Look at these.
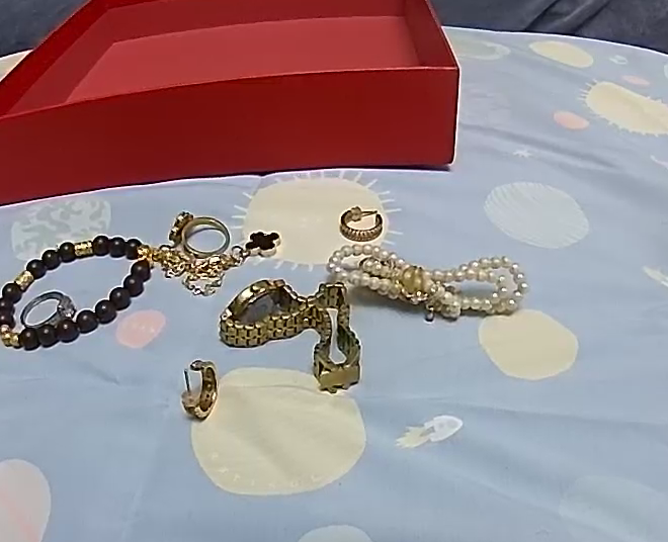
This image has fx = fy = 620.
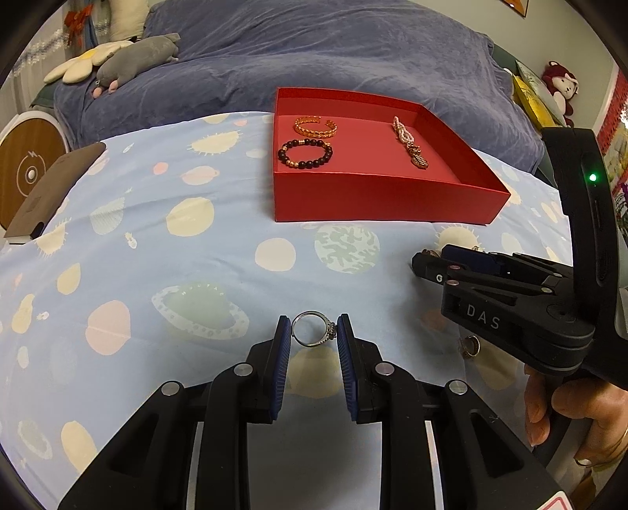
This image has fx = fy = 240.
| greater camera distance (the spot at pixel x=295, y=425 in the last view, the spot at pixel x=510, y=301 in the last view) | The spot at pixel x=295, y=425 in the last view. |
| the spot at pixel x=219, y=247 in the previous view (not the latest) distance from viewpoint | 25.2 cm. |
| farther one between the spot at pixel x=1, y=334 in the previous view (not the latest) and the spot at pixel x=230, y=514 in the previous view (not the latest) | The spot at pixel x=1, y=334 in the previous view (not the latest). |
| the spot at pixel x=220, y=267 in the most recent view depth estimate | 16.5 cm. |
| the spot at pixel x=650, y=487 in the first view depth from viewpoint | 15.9 cm. |
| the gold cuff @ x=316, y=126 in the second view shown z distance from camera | 30.6 cm. |
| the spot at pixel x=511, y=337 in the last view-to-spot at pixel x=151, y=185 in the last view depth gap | 13.2 cm. |
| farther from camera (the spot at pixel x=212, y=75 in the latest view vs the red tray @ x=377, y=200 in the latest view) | The spot at pixel x=212, y=75 in the latest view. |
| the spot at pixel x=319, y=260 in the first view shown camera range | 24.3 cm. |
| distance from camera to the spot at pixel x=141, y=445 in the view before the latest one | 18.0 cm. |
